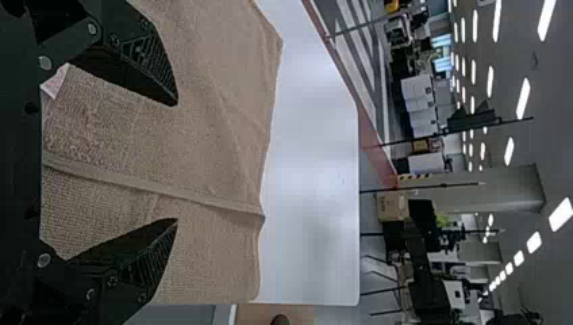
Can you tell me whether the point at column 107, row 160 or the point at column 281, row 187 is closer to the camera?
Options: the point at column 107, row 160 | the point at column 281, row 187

the point at column 107, row 160

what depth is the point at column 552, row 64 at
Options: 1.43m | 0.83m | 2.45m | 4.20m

4.20m

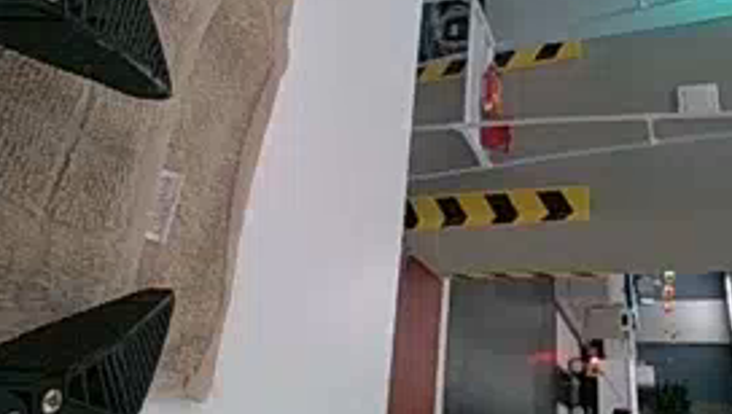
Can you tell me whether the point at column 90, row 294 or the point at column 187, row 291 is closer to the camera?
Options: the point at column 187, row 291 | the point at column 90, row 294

the point at column 90, row 294

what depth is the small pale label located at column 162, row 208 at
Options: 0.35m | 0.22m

0.22m

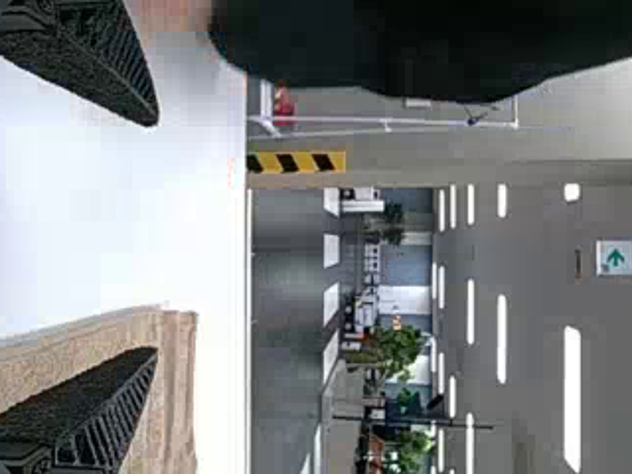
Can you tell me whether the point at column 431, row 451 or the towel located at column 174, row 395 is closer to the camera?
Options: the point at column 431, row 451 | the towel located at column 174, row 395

the towel located at column 174, row 395

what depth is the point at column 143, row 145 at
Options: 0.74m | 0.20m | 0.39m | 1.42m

0.39m

